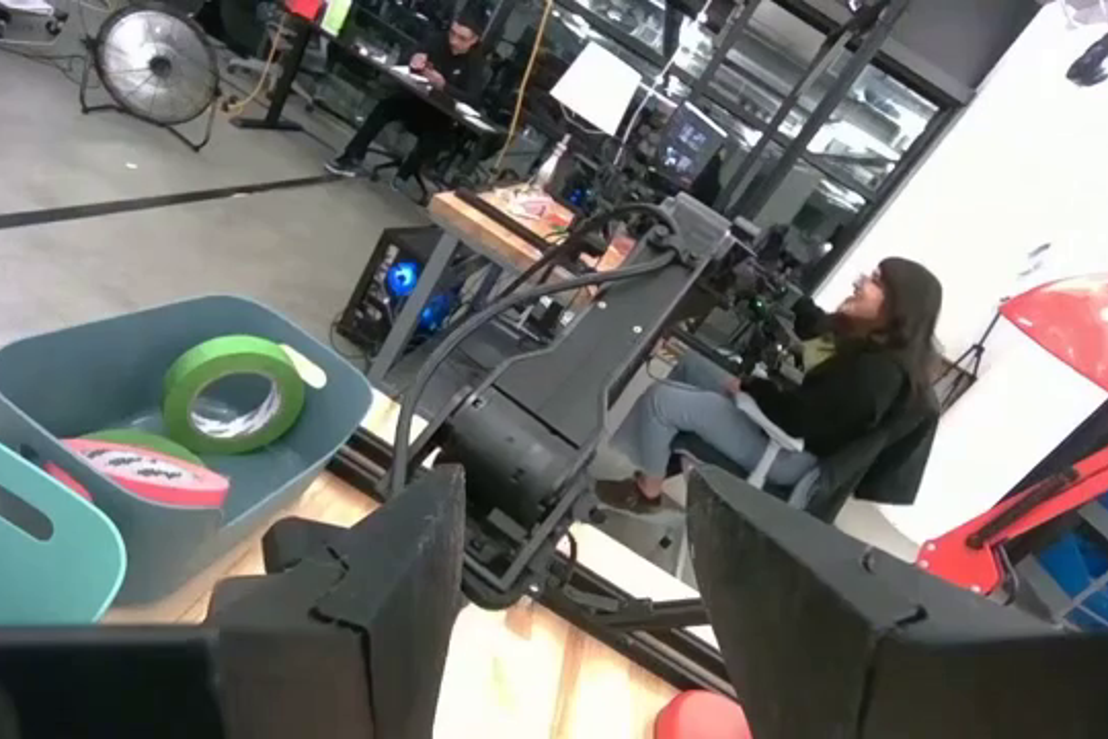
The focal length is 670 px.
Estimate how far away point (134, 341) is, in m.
0.545
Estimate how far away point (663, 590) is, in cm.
81.5
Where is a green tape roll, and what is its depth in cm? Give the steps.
Position in the image: (230, 356)
Edges: (165, 394), (302, 394)
Size in pixels = 302 - 165 = 137 px
Physical size ≈ 11.5 cm
Distance = focal length × physical size / size in pixels = 670 × 11.5 / 137 = 56.2 cm
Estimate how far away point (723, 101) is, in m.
3.742
